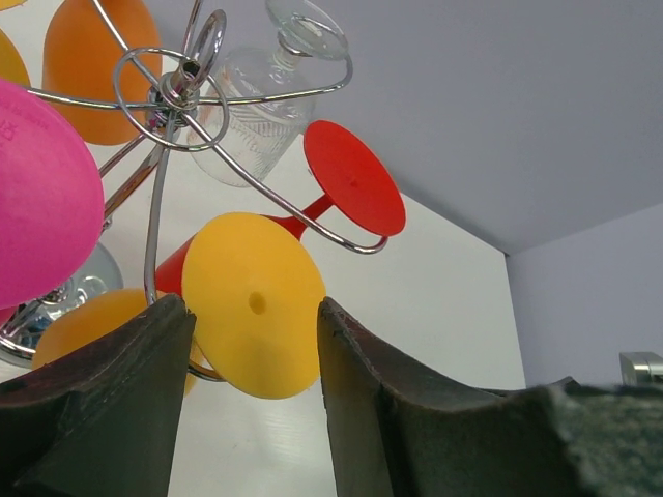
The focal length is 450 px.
fingertip plane to the big orange plastic disc near (255,290): 1.8 centimetres
